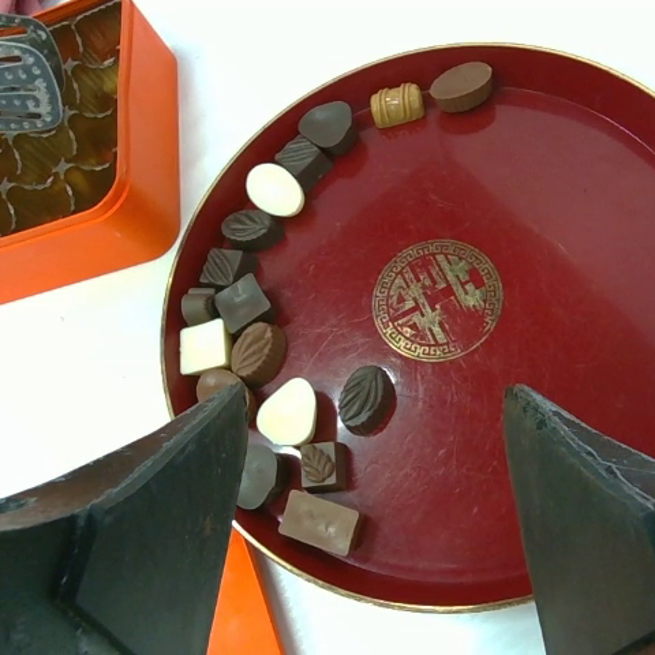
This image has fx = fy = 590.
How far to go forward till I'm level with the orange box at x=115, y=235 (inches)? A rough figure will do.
7 inches
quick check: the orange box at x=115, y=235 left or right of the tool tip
left
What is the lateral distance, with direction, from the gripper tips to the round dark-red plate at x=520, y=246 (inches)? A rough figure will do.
3 inches right
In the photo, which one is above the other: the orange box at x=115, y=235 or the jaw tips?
the orange box at x=115, y=235
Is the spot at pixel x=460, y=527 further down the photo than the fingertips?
yes
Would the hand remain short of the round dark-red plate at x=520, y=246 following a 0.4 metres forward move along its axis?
no
